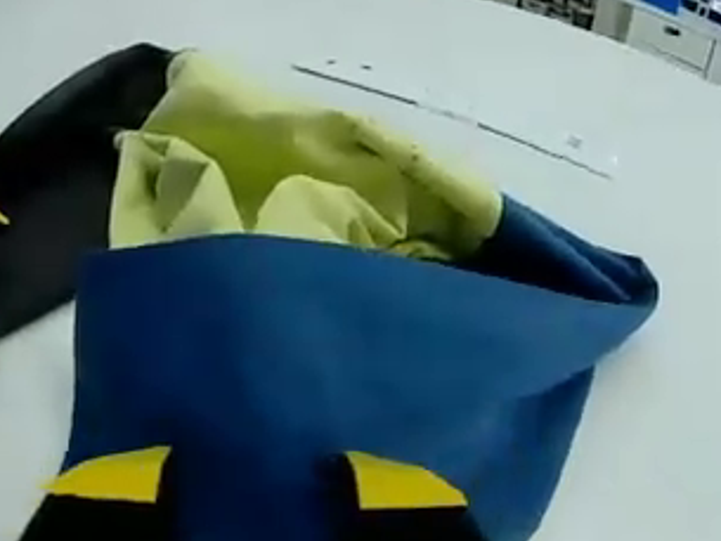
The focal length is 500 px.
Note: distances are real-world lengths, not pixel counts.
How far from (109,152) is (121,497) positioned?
0.236 metres

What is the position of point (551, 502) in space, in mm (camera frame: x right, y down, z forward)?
(74, 84, 159)

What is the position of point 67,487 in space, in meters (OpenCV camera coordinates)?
(-0.056, 0.046, 0.081)

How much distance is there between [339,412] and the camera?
0.125 metres

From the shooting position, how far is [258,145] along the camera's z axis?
0.219 meters

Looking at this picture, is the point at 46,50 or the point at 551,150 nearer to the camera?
the point at 551,150

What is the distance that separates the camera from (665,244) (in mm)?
293

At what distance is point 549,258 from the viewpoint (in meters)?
0.219

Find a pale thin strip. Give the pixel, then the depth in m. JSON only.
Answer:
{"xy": [457, 116], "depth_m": 0.385}

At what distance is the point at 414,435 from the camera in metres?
0.132

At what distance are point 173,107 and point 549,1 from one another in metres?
4.739

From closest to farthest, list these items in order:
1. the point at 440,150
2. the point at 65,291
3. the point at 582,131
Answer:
the point at 65,291, the point at 440,150, the point at 582,131

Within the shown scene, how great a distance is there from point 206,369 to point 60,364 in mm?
89

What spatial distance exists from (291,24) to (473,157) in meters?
0.338

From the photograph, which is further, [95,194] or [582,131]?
[582,131]

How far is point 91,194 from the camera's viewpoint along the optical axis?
0.777 feet

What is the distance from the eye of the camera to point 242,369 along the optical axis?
0.123 metres

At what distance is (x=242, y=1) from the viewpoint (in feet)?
2.064
